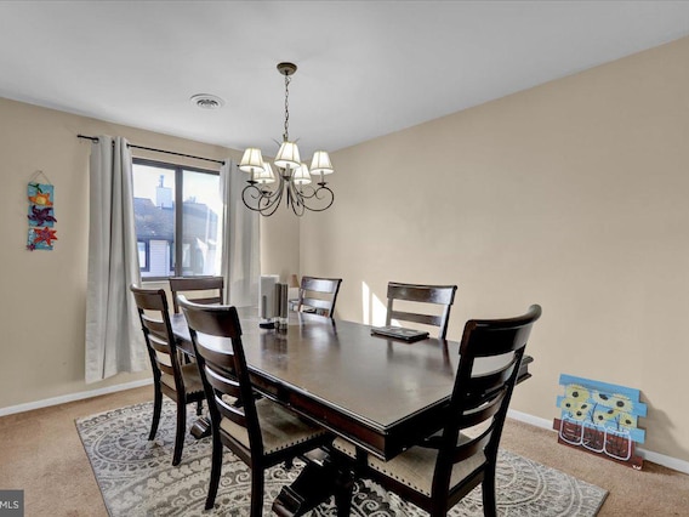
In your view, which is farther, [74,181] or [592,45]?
[74,181]

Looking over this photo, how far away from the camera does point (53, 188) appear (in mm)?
2925

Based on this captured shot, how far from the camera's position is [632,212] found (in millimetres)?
2356

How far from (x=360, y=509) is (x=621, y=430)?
1.73m

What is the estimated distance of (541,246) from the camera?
2.74 meters

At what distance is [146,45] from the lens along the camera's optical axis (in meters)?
2.11

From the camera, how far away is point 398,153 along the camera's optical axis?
12.1ft

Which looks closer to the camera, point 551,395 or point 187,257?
point 551,395

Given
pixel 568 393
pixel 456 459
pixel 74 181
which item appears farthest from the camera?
pixel 74 181

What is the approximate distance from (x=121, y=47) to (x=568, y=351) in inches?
137

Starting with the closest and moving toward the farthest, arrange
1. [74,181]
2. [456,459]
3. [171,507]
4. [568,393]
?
[456,459], [171,507], [568,393], [74,181]

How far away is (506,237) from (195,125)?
2.91 metres

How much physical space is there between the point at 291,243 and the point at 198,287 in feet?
6.38

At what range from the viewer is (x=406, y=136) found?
3605 mm

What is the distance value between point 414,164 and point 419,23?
64.3 inches

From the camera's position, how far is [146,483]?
74.4 inches

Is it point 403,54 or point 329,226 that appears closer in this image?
point 403,54

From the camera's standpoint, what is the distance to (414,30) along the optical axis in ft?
6.71

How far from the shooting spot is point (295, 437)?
1523 millimetres

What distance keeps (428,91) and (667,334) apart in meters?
2.20

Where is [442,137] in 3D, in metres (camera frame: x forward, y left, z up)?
(3.32, -0.87, 1.09)

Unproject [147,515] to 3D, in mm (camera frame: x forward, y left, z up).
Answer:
(1671, 926, -1202)

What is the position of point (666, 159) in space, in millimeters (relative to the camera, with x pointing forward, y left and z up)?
(2248, -1900, 586)
